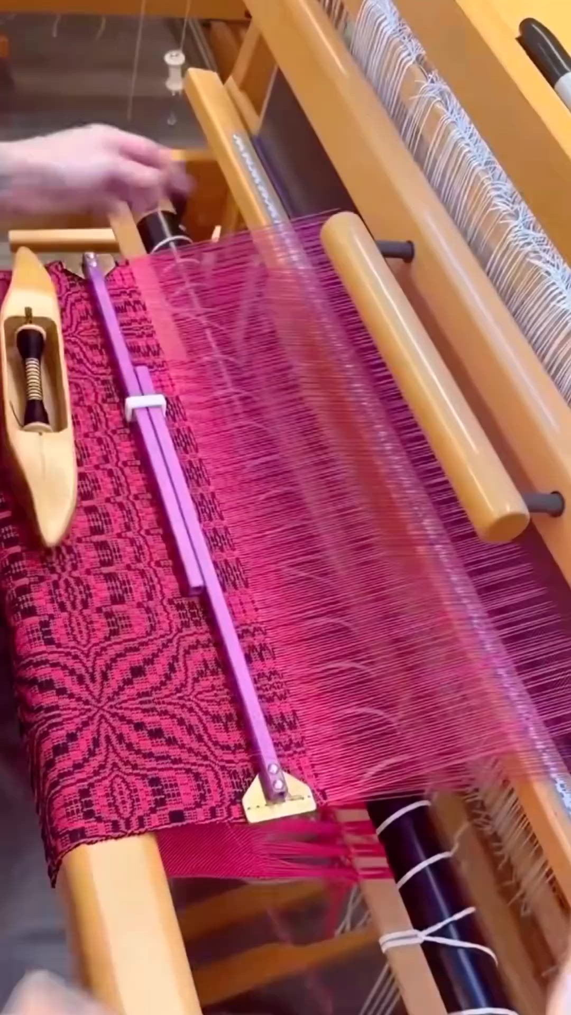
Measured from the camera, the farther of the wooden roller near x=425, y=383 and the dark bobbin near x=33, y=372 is the dark bobbin.
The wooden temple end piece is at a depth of 1141 millimeters.
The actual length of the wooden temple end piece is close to 50 millimeters.
